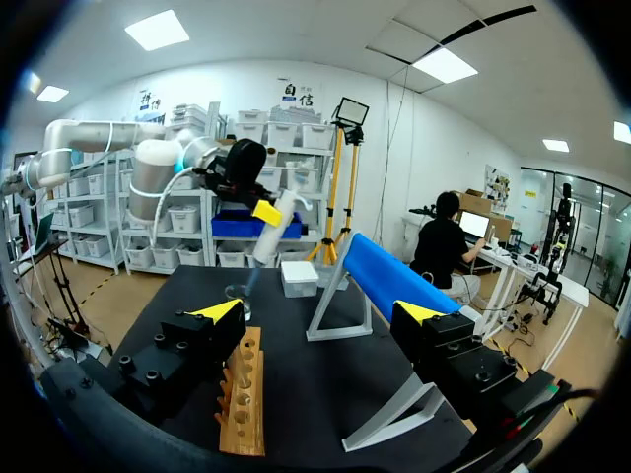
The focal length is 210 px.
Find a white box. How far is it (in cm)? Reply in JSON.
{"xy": [299, 276], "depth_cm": 62.6}
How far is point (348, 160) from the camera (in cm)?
237.9
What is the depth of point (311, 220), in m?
2.487
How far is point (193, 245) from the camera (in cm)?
204.8
